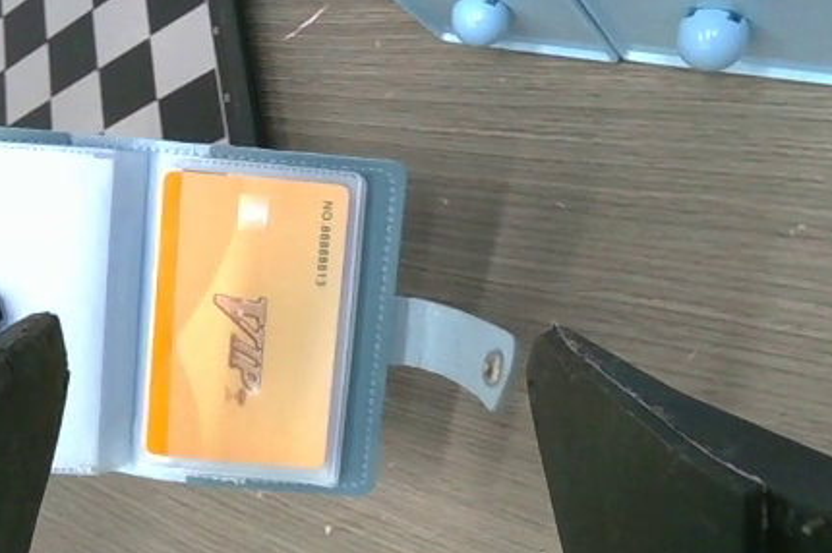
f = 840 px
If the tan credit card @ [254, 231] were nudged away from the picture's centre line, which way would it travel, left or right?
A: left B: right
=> A
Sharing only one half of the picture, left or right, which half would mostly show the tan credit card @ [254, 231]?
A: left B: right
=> A
